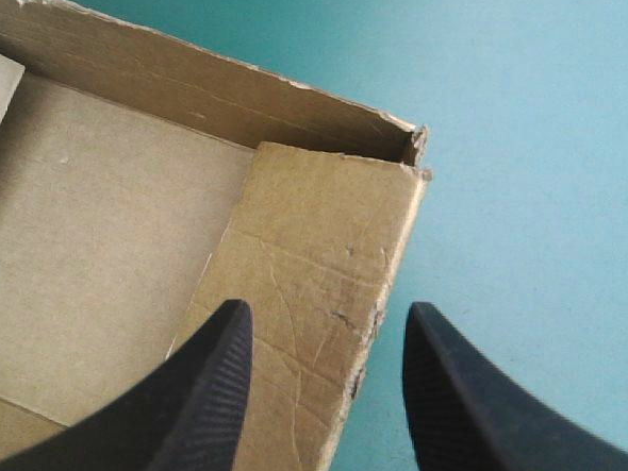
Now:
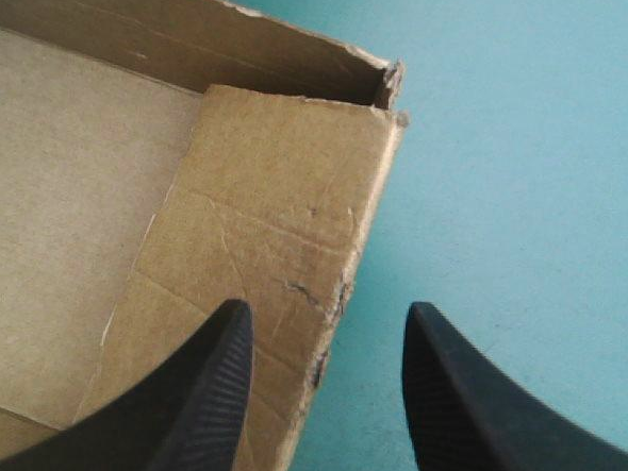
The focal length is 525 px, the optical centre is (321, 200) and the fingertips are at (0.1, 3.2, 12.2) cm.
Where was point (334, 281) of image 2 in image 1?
[369, 309]
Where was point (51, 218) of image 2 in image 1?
[117, 256]
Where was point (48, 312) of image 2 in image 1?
[111, 340]
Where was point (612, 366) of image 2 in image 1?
[619, 399]
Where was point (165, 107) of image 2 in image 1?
[217, 160]
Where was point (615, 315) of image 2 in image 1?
[621, 351]
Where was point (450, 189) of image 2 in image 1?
[470, 234]
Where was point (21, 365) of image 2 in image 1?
[86, 387]
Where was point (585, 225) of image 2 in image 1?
[593, 268]
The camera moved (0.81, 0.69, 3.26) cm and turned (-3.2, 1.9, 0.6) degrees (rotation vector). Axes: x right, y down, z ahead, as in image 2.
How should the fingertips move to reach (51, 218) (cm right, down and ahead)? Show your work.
In image 1: (117, 256)
Lens distortion: small
With the camera's turn undone = (117, 256) rotated by (3.2, -1.9, -0.6) degrees = (98, 229)
Disparity in x = 98 − 51 = 47 px
Pixels from centre = 98 − 321 = -223 px
Depth = (focal length × move right − pixels from centre × move ahead) / disparity = (525 × 0.81 − (-223) × 3.26) / 47 = (425.25 − (-726.98)) / 47 = 1152.23 / 47 = 24.5 cm
Right of the camera = (x − centre x) × depth / focal length = (51 − 321) × 24.5 / 525 = -12.6 cm
Down from the camera = (y − centre y) × depth / focal length = (218 − 200) × 24.5 / 525 = 0.8 cm
Offset = (right, down, depth) − fingertips = (-12.6, 0.8, 24.5) − (0.1, 3.2, 12.2) = (-12.7, -2.4, 12.3) cm
Would closing now pinch that exact spot? no
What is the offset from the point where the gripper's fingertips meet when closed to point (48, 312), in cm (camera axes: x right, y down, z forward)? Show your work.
In image 1: (111, 340)
Lens distortion: small
With the camera's turn undone = (111, 340) rotated by (3.2, -1.9, -0.6) degrees = (95, 313)
Disparity in x = 95 − 48 = 47 px
Pixels from centre = 95 − 321 = -226 px
Depth = (focal length × move right − pixels from centre × move ahead) / disparity = (525 × 0.81 − (-226) × 3.26) / 47 = (425.25 − (-736.76)) / 47 = 1162.01 / 47 = 24.7 cm
Right of the camera ≈ -12.7 cm
Down from the camera ≈ 5.2 cm
Offset = (right, down, depth) − fingertips = (-12.7, 5.2, 24.7) − (0.1, 3.2, 12.2) = (-12.8, 2.0, 12.5) cm
Would closing now pinch that exact spot? no
